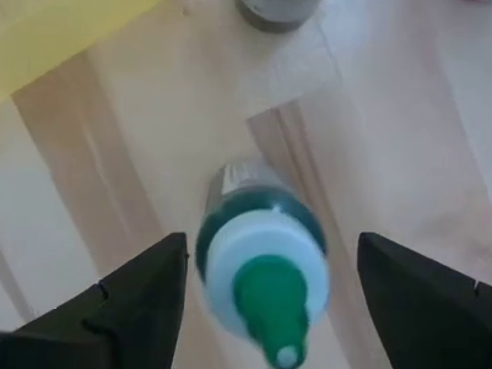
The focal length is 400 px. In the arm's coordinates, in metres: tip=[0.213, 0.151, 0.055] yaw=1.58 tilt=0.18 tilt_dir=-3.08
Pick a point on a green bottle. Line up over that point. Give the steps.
Green bottle: at (261, 244)
Spot straight below the gripper: (272, 245)
Error right in the picture ≈ -0.005 m
Error up in the picture ≈ 0.010 m
Picture right, in the arm's axes = (cos(yaw), sin(yaw)) = (cos(1.58), sin(1.58)) = (-0.009, 1.000)
Picture up, in the arm's axes = (-sin(yaw), cos(yaw)) = (-1.000, -0.009)
Move = error right × picture right + error up × picture up = -0.005 × (-0.009, 1.000) + 0.010 × (-1.000, -0.009) = (-0.010, -0.005) m
Goal = tip + move = (0.213, 0.151) + (-0.010, -0.005) = (0.203, 0.146) m
Distance to move = √((-0.010)² + (-0.005)²) = 0.011 m
Lined up before the move (within 0.02 m)? 0.011 < 0.02, so yes
